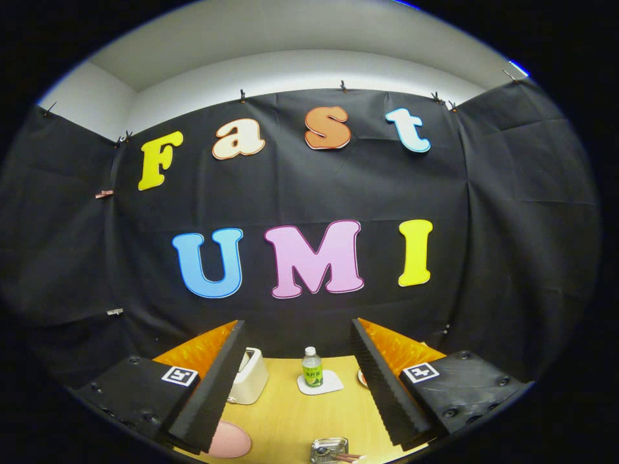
How far into the scene is the white box at (248, 374), counting from the camera? Answer in cm.
Answer:
About 44.5 centimetres
Going by depth from the camera, is the white coaster at (321, 384) the nearer one relative to point (276, 132)? (Y/N)
Answer:
Y
How far does the camera sit from point (140, 292)? Answer in cm.
Answer:
About 76.8 centimetres
How far does the camera sit from point (304, 189)? Answer in cm.
Answer:
About 76.5 centimetres
Now find how far point (304, 189) is from the white coaster at (321, 384). Answer in cm.
Answer:
About 78.9 centimetres
What distance is point (211, 204) from the camera at? Answer in cm.
Answer:
About 76.6 centimetres
is the camera less than 61 centimetres away from point (366, 186)
(Y/N)
Answer:
N
